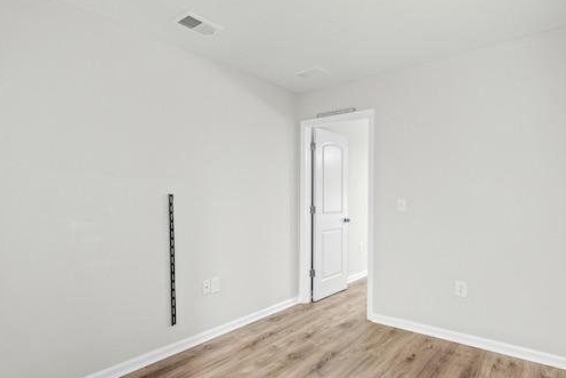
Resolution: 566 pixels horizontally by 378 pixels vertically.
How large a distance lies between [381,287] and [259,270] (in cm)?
119

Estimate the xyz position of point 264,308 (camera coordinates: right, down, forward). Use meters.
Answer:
(-0.19, 1.21, 3.40)

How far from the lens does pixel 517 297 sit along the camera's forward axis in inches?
101

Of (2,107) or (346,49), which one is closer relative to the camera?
(2,107)

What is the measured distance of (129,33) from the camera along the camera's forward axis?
237 centimetres

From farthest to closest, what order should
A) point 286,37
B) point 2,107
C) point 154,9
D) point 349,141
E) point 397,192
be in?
point 349,141 > point 397,192 > point 286,37 > point 154,9 > point 2,107

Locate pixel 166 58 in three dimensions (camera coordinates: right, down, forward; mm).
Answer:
(-896, -994, 2586)

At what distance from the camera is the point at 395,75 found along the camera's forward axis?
10.4 feet

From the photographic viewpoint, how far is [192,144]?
109 inches

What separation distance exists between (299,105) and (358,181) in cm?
163

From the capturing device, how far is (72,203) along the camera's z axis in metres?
2.07

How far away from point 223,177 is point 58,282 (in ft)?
4.78

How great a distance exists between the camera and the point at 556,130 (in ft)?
7.92

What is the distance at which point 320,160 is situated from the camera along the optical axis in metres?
3.92

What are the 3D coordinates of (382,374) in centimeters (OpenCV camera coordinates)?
(68, 126, 231)

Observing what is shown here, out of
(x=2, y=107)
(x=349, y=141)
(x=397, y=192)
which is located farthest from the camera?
(x=349, y=141)

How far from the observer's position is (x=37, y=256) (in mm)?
1915

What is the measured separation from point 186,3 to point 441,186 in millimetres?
2387

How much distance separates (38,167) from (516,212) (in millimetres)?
3233

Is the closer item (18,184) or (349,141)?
(18,184)

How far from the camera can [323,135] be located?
3.96m

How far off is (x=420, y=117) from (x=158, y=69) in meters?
2.22

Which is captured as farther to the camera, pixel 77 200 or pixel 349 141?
pixel 349 141
